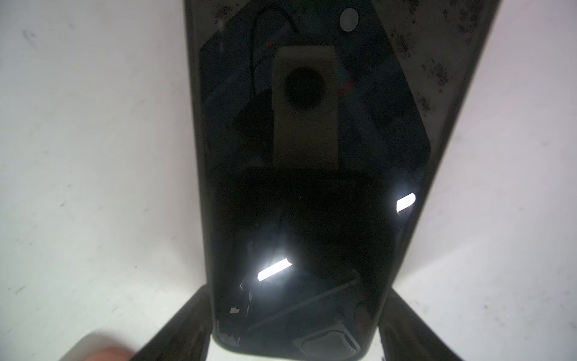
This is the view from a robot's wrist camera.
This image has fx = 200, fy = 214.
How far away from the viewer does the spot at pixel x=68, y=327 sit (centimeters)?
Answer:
10.0
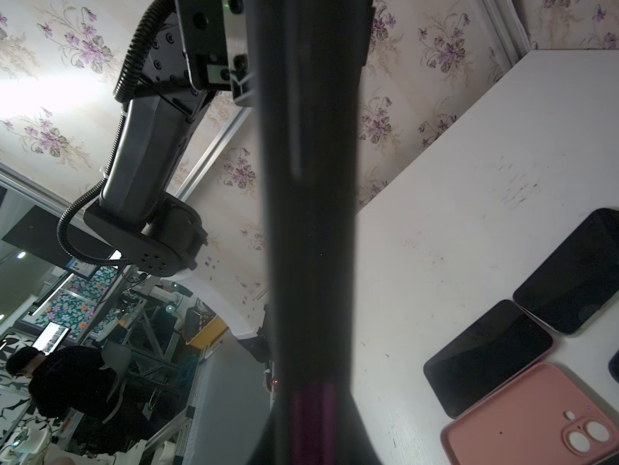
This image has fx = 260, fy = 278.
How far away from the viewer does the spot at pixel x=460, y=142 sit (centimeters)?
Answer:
57.4
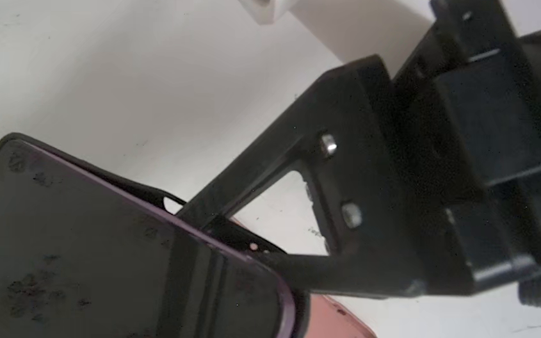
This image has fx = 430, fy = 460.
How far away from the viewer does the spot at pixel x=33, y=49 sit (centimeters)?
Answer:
31.3
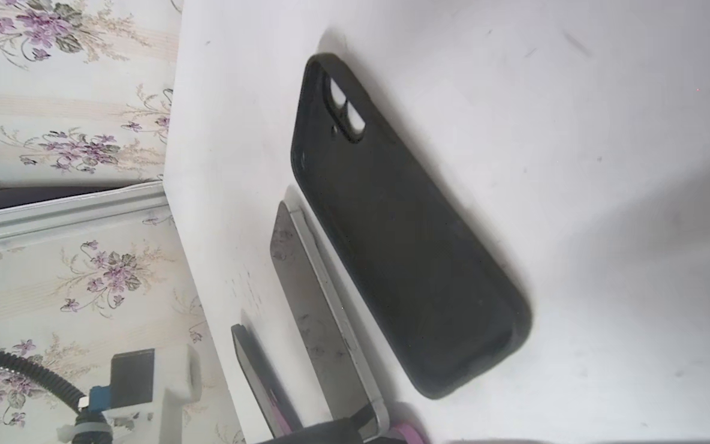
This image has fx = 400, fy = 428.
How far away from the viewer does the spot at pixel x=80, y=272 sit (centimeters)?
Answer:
61.4
